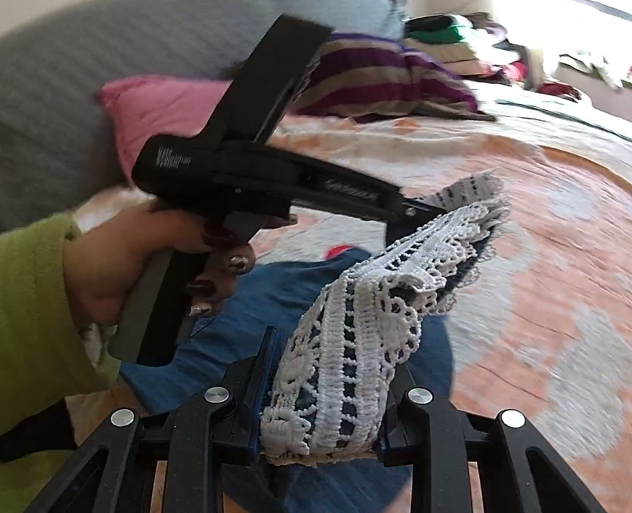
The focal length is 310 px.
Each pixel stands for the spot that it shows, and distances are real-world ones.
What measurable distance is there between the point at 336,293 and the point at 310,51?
11.3 centimetres

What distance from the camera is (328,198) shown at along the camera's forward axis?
5.07 inches

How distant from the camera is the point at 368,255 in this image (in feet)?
0.97

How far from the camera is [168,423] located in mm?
68

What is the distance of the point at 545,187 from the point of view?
40.3 cm

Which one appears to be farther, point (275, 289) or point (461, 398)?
point (275, 289)

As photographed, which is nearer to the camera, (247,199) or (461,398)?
(247,199)

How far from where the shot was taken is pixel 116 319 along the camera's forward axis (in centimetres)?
14.8

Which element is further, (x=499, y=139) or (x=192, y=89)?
(x=192, y=89)

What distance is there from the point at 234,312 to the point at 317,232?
0.16 meters

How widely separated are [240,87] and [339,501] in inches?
8.44

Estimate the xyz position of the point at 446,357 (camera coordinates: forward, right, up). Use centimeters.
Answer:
(20.1, 9.3, -7.1)

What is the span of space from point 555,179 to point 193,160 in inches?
22.22

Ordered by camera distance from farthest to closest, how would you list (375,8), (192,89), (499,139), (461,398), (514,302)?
(375,8) > (192,89) > (499,139) > (514,302) > (461,398)

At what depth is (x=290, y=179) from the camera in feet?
0.39

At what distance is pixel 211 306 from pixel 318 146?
1.719 feet

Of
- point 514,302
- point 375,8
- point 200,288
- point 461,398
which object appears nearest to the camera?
point 200,288

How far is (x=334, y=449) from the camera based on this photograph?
7.0 centimetres

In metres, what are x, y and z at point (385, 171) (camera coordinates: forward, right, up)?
(0.505, 0.117, 0.144)

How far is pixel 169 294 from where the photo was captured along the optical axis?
0.484ft

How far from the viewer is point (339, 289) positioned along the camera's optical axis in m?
0.10

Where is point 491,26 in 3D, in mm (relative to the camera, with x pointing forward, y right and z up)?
(1487, 1226, 1612)

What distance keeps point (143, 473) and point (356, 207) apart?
0.13 meters
